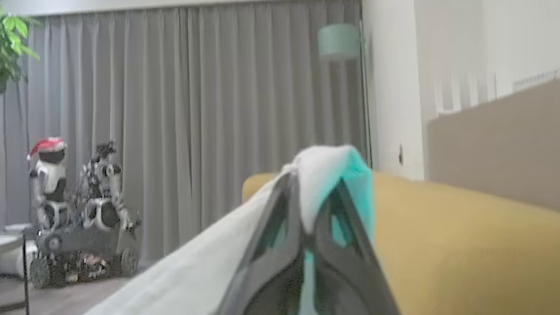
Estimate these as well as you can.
In this picture, how far from the camera is pixel (251, 25), in m? A rough figure will do.
=> 4.0
Measure pixel (47, 166) to pixel (284, 11), straight line. I need it in m. A rough figure will do.
=> 2.2
How far into the scene is pixel (284, 11), counting from the camera, in m? A rough figure will do.
=> 4.0
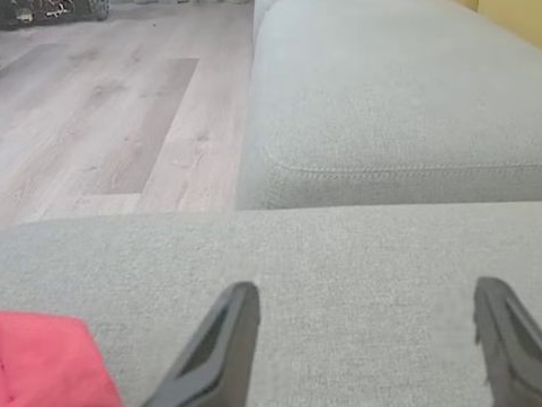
In this picture, how far from the camera is pixel (218, 86), in m? A rough figure will do.
=> 2.1
Measure pixel (218, 86) to pixel (250, 10), straight line. I need it in m. A rough figure will do.
=> 1.5
How far into the scene is pixel (59, 88), counting from the camera, in m? A rough figure will do.
=> 2.1
